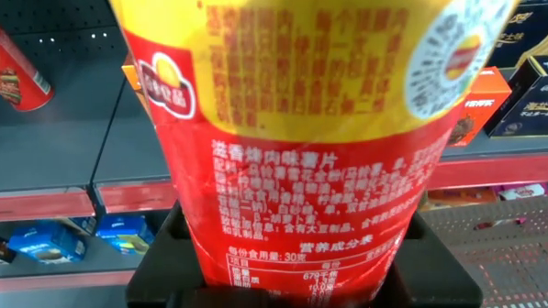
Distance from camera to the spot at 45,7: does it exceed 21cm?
Yep
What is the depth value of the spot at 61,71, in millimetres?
548mm
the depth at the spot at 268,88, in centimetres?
4.1cm
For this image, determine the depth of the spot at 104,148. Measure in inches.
17.3in
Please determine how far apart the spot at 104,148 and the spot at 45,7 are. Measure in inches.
10.8in
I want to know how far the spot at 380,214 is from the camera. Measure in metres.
0.056m
